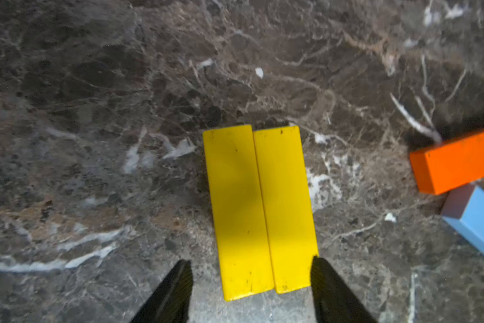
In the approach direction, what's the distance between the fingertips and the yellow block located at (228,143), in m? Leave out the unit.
0.053

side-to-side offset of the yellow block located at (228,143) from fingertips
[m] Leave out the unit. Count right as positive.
-0.011

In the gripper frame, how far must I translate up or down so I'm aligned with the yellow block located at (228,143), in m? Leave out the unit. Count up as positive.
+0.030

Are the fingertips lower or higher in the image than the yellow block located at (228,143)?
lower

